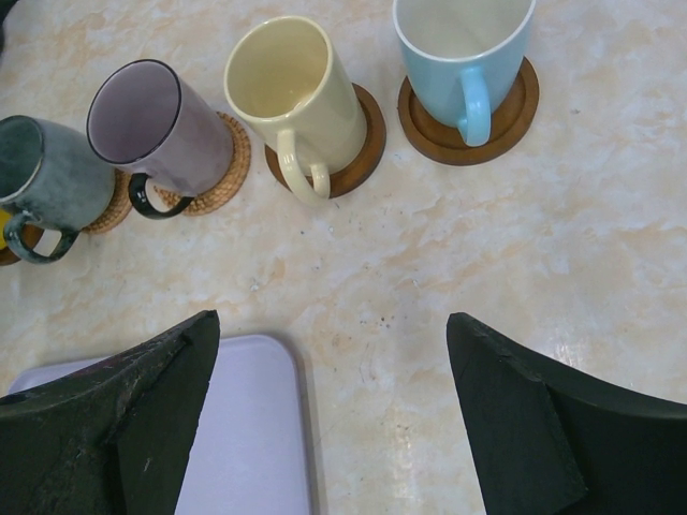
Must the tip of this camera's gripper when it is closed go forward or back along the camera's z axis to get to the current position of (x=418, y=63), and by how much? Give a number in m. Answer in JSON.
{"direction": "forward", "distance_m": 0.107}

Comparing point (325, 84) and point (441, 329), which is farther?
point (441, 329)

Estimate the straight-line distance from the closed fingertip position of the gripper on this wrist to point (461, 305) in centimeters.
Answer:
19.0

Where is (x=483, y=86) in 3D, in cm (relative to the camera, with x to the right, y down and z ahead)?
(7.9, -9.9, 23.6)

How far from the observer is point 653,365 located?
10.72 inches

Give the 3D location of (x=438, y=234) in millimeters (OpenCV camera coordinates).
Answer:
(75, -21, 330)

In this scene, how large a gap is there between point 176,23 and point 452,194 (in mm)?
364

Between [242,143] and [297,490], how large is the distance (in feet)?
0.990

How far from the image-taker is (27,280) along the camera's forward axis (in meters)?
0.444

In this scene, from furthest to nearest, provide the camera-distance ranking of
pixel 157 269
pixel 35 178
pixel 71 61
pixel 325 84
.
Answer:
1. pixel 71 61
2. pixel 157 269
3. pixel 35 178
4. pixel 325 84

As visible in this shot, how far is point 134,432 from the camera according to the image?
0.088m

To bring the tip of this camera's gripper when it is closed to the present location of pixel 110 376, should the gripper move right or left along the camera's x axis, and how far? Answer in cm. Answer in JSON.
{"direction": "left", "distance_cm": 4.5}

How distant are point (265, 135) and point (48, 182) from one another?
0.201 metres

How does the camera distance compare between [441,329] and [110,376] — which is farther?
[441,329]

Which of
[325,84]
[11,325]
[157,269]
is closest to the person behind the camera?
[325,84]

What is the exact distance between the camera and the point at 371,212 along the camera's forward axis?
0.349 metres

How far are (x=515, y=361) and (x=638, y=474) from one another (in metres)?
0.039

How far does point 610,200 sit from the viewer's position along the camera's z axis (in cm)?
30.0

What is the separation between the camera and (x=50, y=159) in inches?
13.52

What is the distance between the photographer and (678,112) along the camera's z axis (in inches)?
11.76

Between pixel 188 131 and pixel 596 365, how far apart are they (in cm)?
33.8

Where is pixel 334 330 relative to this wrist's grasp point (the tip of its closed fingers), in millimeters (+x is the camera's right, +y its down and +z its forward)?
(-3, 36, 189)

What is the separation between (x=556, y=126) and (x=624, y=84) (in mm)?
56

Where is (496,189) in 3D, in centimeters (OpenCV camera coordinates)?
(11.8, -5.5, 32.4)

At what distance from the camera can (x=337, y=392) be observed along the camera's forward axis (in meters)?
0.327

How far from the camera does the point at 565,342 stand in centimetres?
28.9

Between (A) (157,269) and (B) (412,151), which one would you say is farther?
(A) (157,269)
